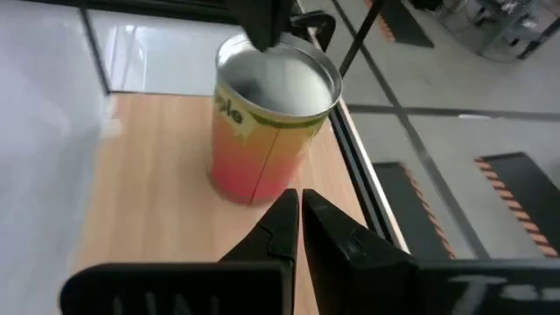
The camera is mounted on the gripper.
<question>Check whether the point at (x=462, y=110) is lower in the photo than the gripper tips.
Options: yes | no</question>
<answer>no</answer>
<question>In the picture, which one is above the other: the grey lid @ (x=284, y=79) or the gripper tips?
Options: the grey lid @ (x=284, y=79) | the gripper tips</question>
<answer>the grey lid @ (x=284, y=79)</answer>
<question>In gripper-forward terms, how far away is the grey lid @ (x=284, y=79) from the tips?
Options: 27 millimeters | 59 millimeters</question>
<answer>59 millimeters</answer>
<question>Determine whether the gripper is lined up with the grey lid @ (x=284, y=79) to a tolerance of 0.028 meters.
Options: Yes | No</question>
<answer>No</answer>
